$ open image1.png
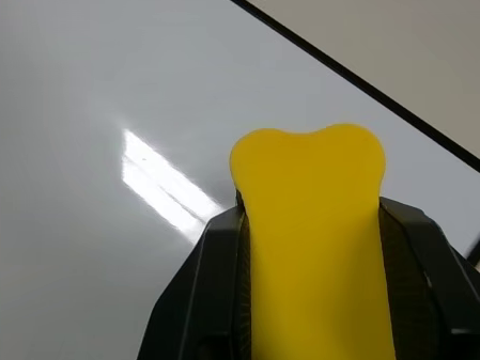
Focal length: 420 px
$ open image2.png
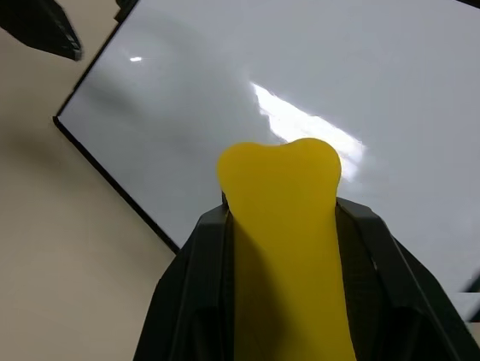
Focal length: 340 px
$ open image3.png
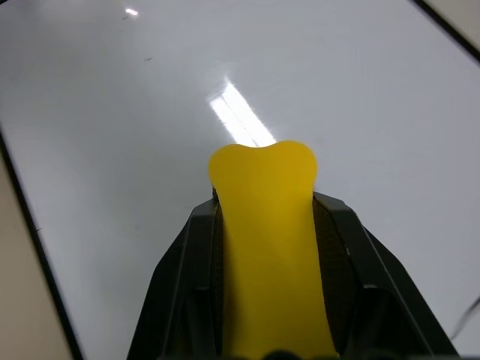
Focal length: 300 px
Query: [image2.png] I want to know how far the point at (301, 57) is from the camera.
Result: 175 mm
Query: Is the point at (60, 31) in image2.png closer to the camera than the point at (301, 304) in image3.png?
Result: no
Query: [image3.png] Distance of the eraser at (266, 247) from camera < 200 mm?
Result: yes
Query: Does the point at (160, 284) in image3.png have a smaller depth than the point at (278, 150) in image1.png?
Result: yes
